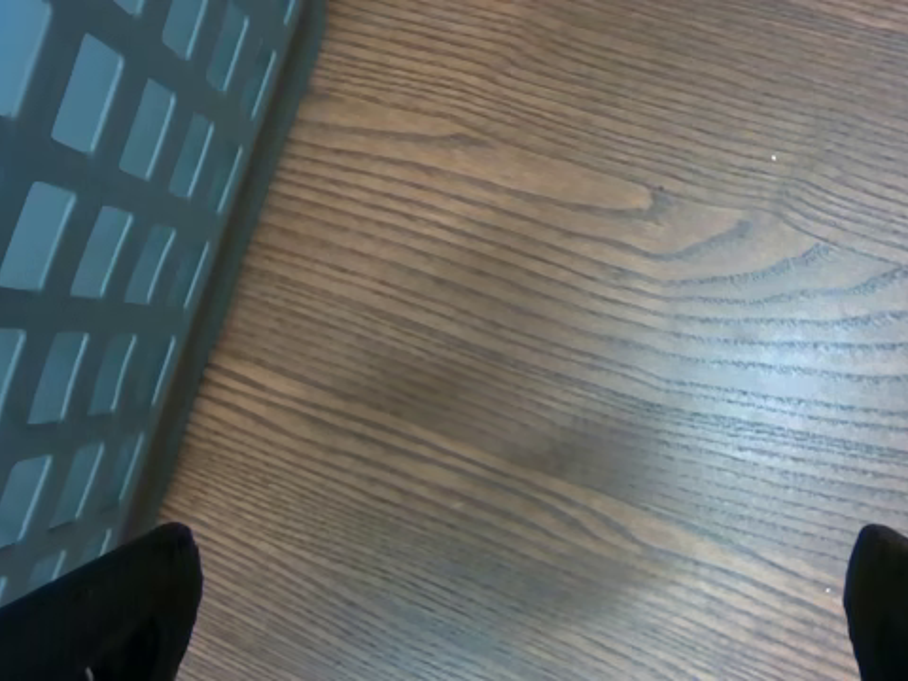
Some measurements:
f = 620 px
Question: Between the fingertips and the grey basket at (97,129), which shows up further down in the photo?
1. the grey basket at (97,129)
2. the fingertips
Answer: 2

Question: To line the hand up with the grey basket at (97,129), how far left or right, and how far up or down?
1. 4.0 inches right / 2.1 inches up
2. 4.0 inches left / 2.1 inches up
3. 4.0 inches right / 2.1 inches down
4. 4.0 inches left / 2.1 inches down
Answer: 2

